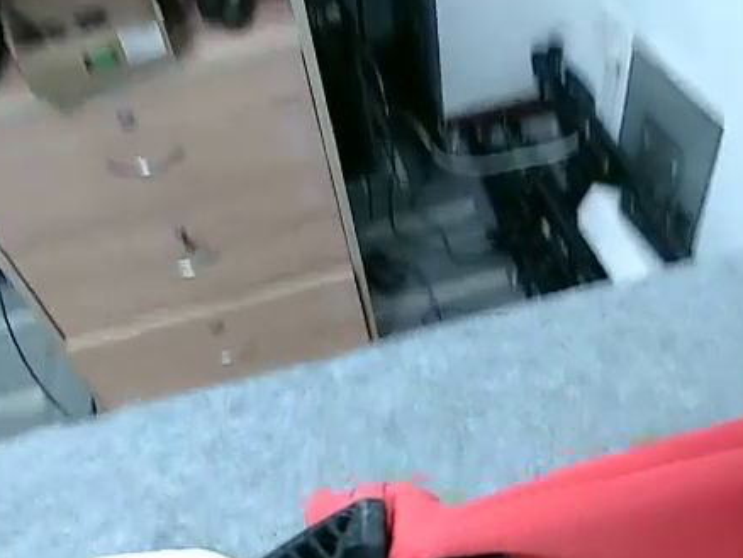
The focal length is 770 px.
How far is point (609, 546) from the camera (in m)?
0.12
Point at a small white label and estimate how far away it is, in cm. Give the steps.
Pixel: (143, 39)
Endpoints: (122, 49), (161, 36)
Size in the image = sqrt((161 - 122)^2 + (49 - 36)^2) = 41 px
Physical size: about 5.5 cm
Distance from the camera = focal length * physical size / size in the image = 770 * 5.5 / 41 = 103.3 cm
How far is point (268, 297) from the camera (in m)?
1.36
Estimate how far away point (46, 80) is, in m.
1.07
